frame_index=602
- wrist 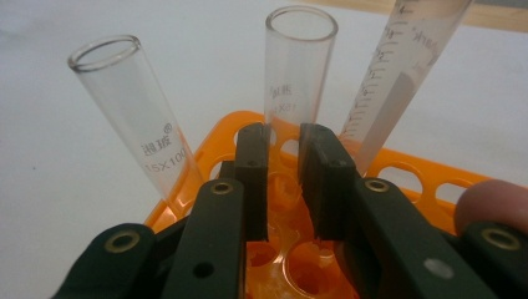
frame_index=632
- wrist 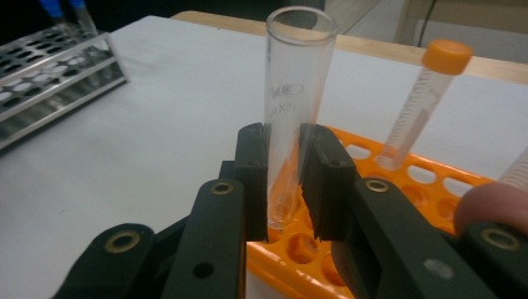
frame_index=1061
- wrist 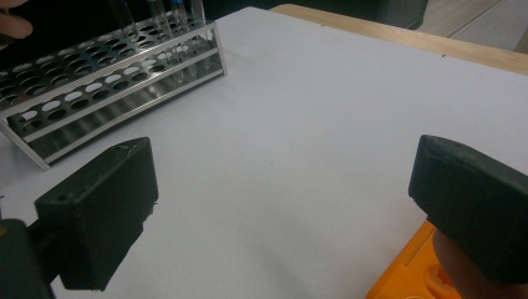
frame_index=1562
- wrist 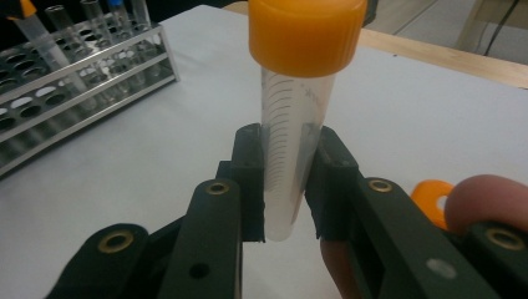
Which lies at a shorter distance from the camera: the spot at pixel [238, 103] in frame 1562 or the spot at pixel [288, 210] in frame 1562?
The spot at pixel [288, 210] in frame 1562 is closest.
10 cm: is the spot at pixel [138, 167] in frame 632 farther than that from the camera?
Yep.
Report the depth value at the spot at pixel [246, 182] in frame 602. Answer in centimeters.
About 7.6 cm.
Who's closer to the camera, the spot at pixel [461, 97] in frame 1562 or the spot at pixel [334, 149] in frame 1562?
The spot at pixel [334, 149] in frame 1562, it seems.
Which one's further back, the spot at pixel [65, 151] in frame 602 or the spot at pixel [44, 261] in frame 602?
The spot at pixel [65, 151] in frame 602 is deeper.
